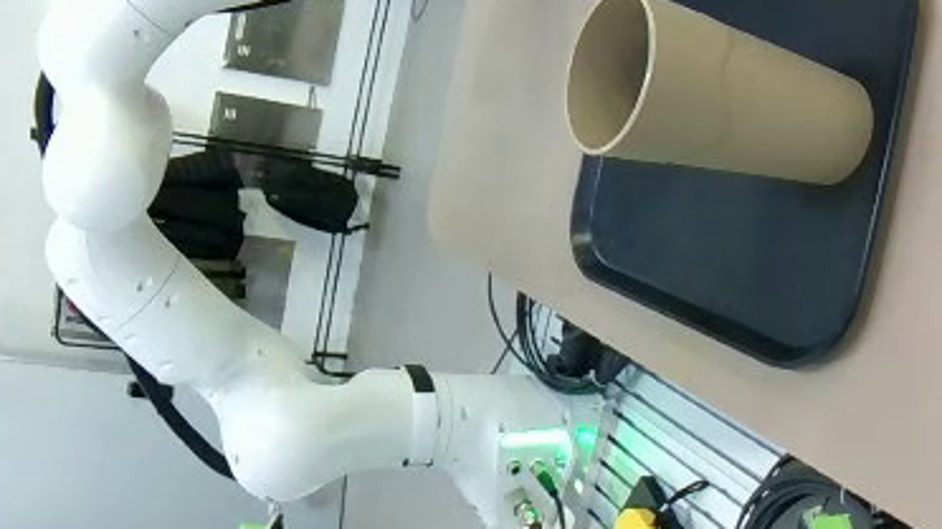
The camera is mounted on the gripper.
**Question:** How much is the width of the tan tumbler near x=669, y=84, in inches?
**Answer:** 2.8

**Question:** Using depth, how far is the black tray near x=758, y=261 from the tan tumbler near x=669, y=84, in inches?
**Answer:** 7.6

